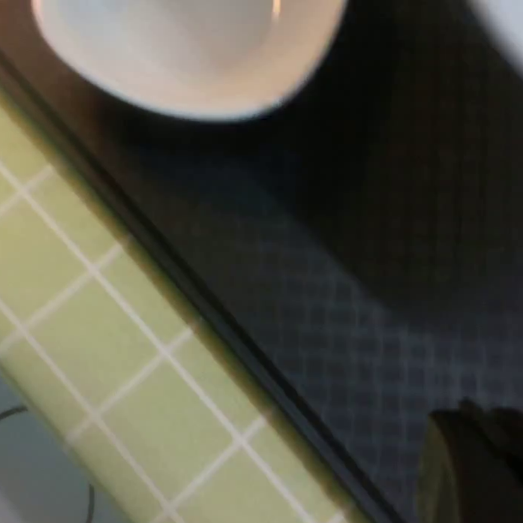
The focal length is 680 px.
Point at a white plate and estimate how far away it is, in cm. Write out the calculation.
Pixel: (199, 58)
Edge pixels: (63, 60), (320, 60)
Size in pixels = 320 − 63 = 257 px
Physical size ≈ 10.7 cm
Depth = focal length × physical size ÷ size in pixels = 680 × 10.7 ÷ 257 = 28.3 cm
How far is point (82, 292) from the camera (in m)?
0.298
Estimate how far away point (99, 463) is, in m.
0.285
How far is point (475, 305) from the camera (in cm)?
28.6
